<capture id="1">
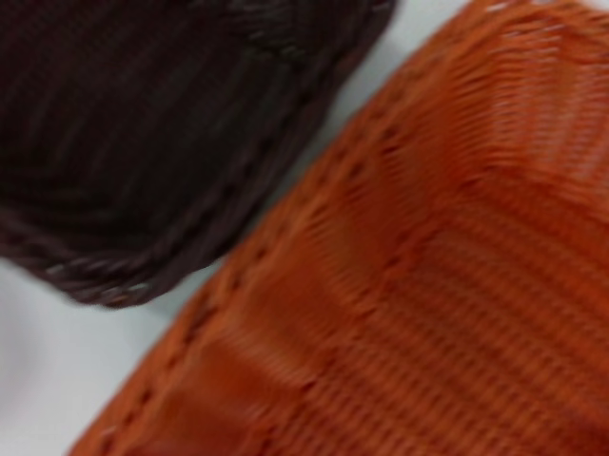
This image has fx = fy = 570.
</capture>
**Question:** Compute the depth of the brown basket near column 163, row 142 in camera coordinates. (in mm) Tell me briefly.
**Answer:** Maybe 313 millimeters.

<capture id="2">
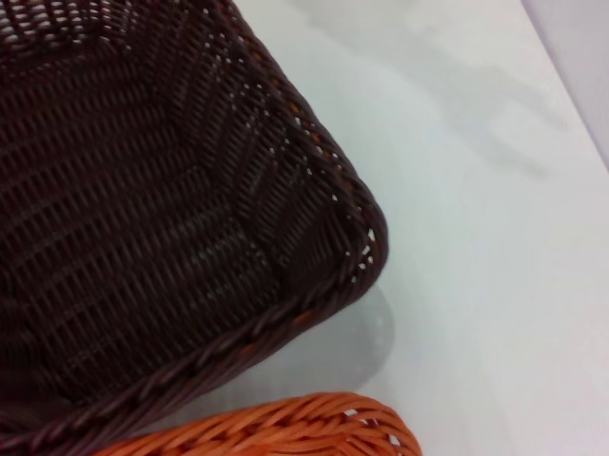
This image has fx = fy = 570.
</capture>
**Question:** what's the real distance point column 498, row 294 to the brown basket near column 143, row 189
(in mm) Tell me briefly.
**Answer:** Looks like 241 millimeters.

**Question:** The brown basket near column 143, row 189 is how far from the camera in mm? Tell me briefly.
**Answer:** 357 millimeters, roughly.

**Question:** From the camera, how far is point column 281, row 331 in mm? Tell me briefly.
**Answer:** The camera is 233 millimeters from point column 281, row 331.

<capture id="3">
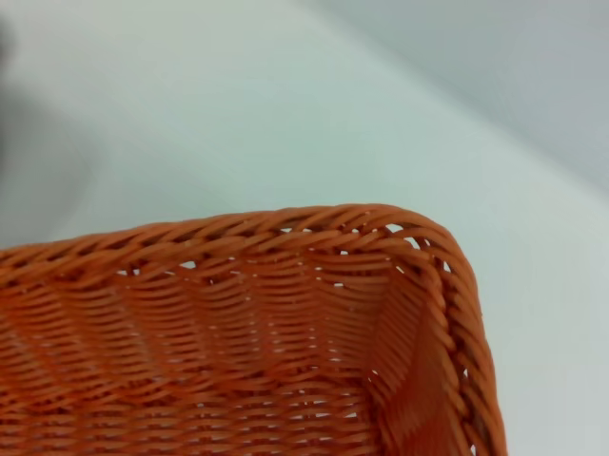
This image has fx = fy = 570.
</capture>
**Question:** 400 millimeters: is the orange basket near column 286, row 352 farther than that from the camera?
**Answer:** no

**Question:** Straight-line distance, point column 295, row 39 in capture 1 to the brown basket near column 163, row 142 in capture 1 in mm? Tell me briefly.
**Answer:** Around 90 millimeters.

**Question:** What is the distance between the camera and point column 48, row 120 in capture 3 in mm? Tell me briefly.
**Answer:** It's 425 millimeters away.

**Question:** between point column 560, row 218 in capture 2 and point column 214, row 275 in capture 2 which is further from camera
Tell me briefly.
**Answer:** point column 560, row 218 in capture 2

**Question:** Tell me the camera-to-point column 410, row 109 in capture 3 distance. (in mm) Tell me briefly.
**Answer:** About 474 millimeters.

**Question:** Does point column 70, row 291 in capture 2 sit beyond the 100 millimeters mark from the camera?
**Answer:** yes

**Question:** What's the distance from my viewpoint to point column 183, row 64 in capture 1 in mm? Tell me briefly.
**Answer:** Somewhere near 330 millimeters.

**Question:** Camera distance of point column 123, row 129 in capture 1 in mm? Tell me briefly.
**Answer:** Roughly 315 millimeters from the viewpoint.

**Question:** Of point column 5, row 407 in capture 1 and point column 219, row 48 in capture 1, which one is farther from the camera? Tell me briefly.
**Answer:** Point column 219, row 48 in capture 1 sits farther back.

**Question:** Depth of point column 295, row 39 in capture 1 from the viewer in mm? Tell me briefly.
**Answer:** About 309 millimeters.

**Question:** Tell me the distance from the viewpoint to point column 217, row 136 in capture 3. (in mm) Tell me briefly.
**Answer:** Close to 434 millimeters.

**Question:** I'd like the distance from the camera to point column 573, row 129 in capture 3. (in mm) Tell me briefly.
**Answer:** Close to 448 millimeters.

